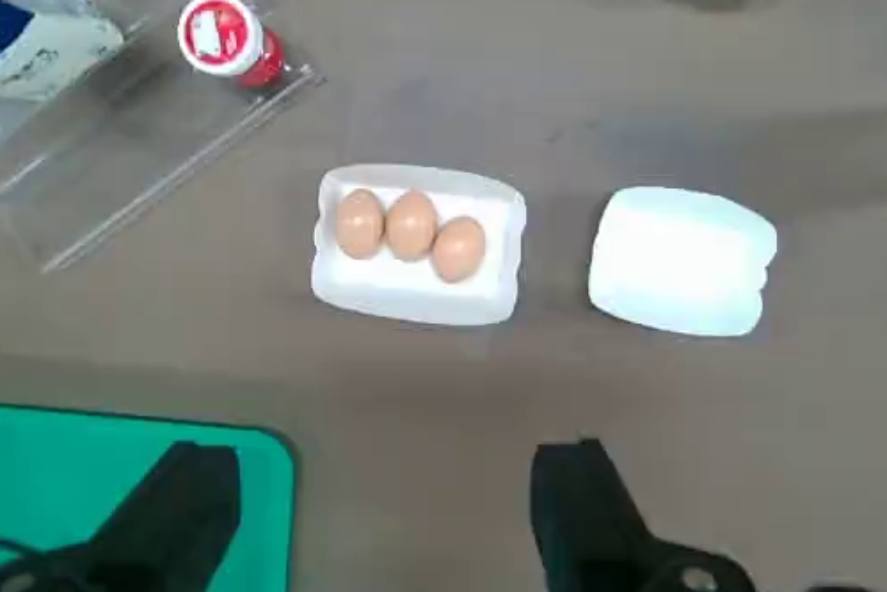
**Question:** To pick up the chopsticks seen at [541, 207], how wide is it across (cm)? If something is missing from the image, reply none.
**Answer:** none

